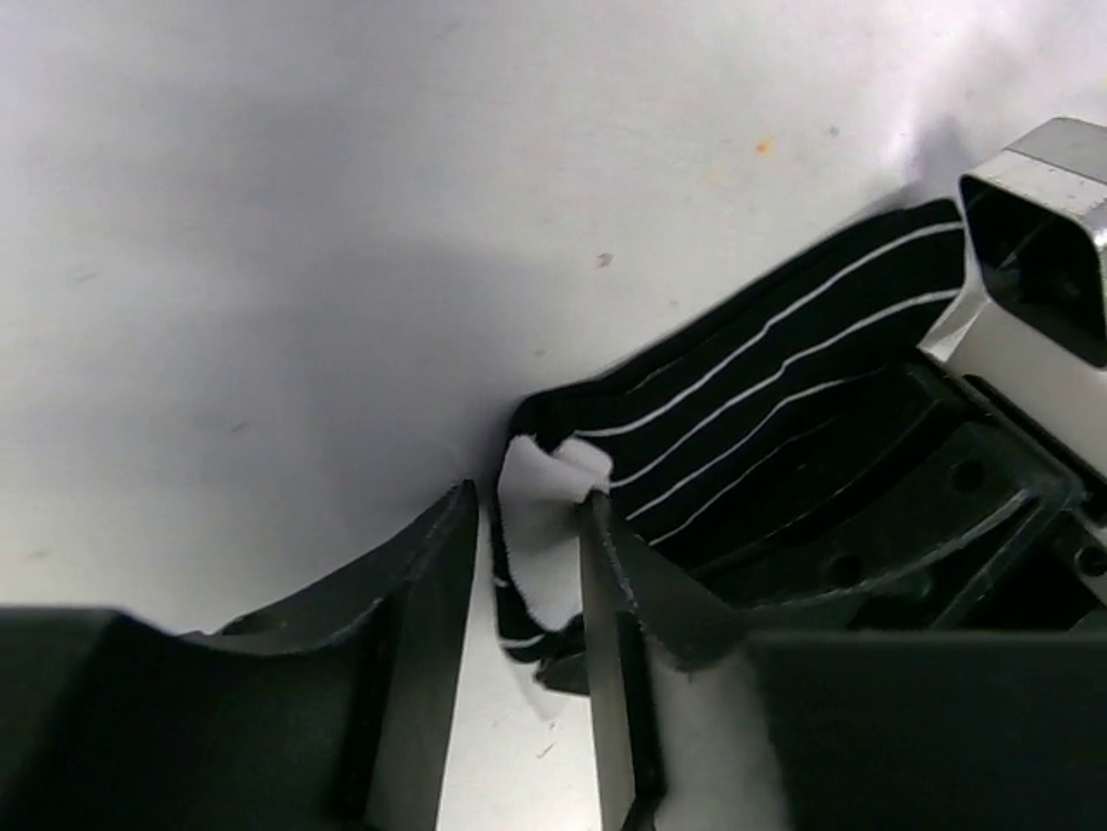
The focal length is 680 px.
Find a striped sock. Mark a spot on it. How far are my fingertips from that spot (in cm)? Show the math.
Where the fingertips would meet: at (524, 500), depth ≈ 14.9 cm
Striped sock: at (666, 433), depth ≈ 16.2 cm
Forward = object depth - fingertip depth = 16.2 - 14.9 = 1.3 cm
Right of the fingertips ≈ 3.4 cm
Down from the fingertips ≈ -1.4 cm
Total distance = sqrt(forward^2 + right^2 + down^2) = sqrt(1.3^2 + 3.4^2 + (-1.4)^2) = 3.9 cm
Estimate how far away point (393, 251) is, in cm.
11.3
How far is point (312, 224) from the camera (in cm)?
10.4
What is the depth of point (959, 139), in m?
0.18
